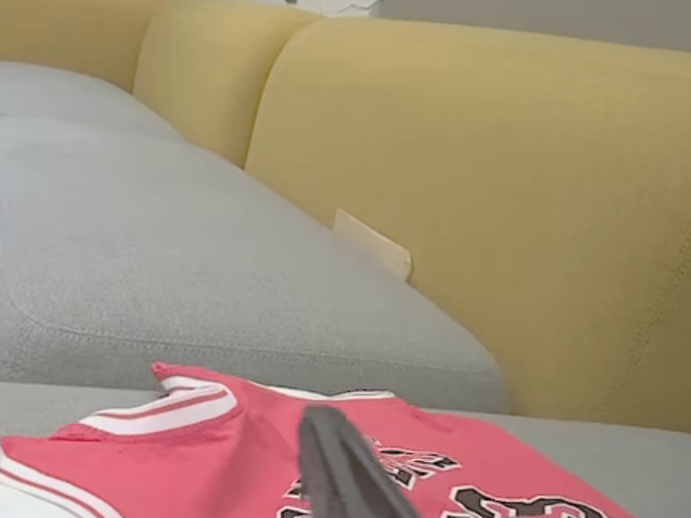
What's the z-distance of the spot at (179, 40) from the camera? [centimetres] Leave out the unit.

235.7

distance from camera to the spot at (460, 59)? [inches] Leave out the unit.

47.2

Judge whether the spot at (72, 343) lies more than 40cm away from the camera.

yes

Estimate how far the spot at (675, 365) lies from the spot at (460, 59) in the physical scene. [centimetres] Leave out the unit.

54.1

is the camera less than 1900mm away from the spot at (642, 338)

yes

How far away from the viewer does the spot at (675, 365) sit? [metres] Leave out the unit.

0.851

